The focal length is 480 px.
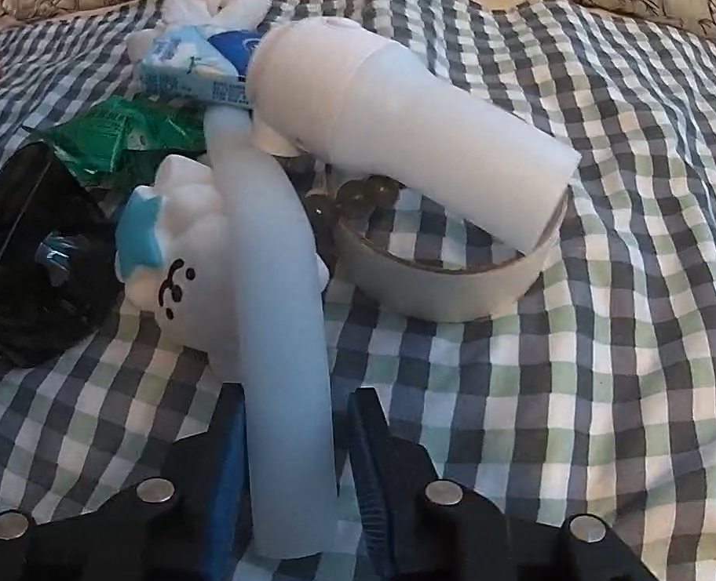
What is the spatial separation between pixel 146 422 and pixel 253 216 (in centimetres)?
7.1

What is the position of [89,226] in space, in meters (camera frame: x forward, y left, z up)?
(0.147, 0.091, 0.022)

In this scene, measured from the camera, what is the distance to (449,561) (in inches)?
2.61

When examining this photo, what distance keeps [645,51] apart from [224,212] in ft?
0.897

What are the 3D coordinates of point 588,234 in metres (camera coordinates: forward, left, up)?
(0.158, -0.083, 0.019)

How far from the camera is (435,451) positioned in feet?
0.413

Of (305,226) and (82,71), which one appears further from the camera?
(82,71)

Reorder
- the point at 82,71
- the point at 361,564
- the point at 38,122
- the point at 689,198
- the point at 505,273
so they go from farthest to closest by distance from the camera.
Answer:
the point at 82,71 > the point at 38,122 > the point at 689,198 > the point at 505,273 > the point at 361,564

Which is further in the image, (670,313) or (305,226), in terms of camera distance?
(670,313)

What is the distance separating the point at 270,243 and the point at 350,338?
4.3cm

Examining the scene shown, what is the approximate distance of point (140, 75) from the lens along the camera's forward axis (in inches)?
7.13

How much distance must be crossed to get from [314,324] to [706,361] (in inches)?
4.92

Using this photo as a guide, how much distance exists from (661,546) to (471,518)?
7.6 cm

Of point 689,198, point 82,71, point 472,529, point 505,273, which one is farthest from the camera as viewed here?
point 82,71

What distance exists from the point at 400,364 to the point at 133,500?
0.284 feet

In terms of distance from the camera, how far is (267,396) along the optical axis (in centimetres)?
10.6

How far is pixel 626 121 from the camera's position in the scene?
19.2 centimetres

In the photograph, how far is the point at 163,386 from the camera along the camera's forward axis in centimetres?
13.9

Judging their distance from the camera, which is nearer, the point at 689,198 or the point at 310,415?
the point at 310,415

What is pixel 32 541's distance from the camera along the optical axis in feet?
0.183

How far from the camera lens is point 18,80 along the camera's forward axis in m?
0.263

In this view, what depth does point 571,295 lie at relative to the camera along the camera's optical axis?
14.7cm

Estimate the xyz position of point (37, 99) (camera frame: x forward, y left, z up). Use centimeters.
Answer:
(23.5, 19.5, 11.9)
